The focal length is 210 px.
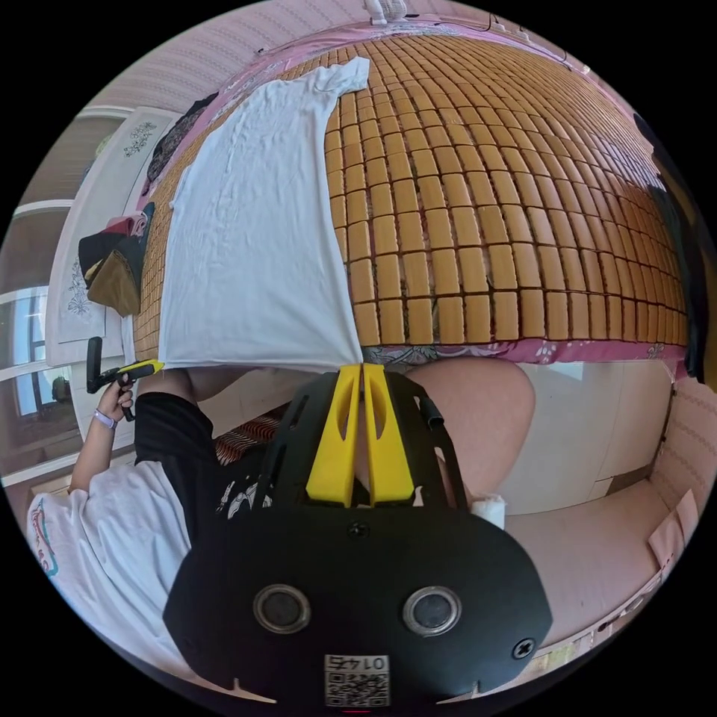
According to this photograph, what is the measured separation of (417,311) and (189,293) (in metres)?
0.362

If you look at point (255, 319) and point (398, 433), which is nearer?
point (398, 433)

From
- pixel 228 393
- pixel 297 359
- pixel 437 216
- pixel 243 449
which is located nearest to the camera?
pixel 437 216

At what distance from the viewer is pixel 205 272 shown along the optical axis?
0.822ft

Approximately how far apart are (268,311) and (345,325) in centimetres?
9.2

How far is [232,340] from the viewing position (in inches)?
9.42

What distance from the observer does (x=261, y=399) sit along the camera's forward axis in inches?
38.12

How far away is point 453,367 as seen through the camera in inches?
6.40

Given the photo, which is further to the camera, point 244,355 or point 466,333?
point 244,355

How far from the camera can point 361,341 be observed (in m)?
0.180

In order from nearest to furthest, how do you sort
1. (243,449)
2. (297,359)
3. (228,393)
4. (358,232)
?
(358,232) → (297,359) → (243,449) → (228,393)

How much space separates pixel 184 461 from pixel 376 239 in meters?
0.385

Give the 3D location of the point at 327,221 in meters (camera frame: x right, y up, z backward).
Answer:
(-0.029, 0.136, -0.170)

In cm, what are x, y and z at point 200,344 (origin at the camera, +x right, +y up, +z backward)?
(-24.6, 3.3, -27.2)

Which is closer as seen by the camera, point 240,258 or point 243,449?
point 240,258

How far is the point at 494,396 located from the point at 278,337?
0.211 meters

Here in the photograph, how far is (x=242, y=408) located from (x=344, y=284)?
42.67 inches

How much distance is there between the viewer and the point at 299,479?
2.39 inches

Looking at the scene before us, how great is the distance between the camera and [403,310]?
162 mm

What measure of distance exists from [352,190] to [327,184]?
1.27 inches

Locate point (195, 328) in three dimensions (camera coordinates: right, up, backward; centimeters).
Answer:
(-26.1, 5.8, -27.3)

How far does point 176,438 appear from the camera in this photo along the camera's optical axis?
0.285 m

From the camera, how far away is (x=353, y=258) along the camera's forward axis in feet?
0.551
